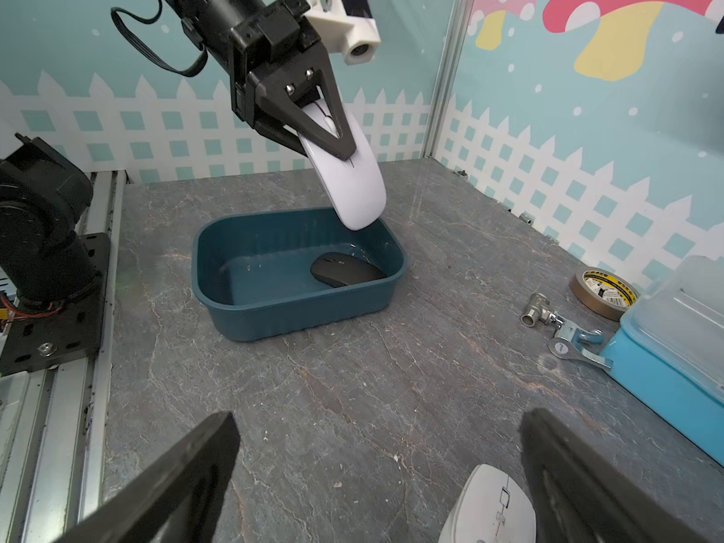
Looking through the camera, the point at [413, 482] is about 27 cm away.
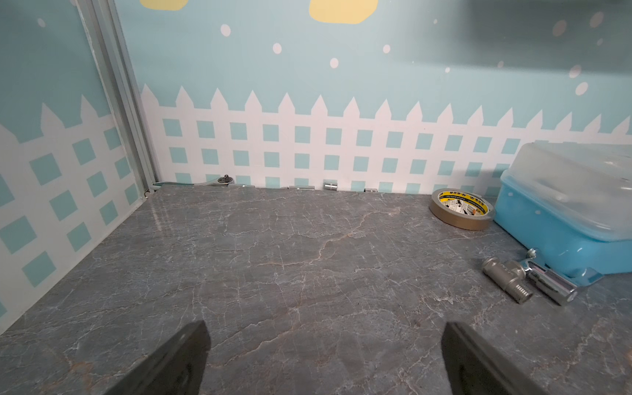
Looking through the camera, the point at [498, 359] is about 7 cm away.
